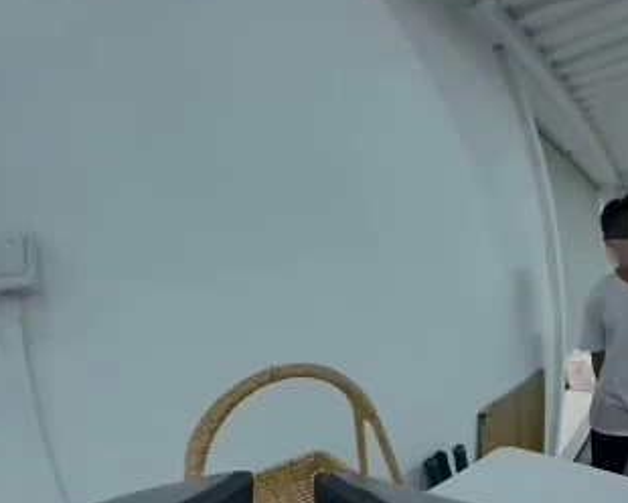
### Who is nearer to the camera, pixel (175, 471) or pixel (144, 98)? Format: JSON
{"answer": "pixel (175, 471)"}

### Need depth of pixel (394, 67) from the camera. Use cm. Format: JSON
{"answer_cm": 88.4}

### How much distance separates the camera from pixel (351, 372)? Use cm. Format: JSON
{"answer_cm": 58.6}

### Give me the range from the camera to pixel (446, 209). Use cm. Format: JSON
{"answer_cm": 86.9}

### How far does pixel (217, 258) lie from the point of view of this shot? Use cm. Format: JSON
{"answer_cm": 49.2}

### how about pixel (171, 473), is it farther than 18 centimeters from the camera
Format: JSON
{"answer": true}

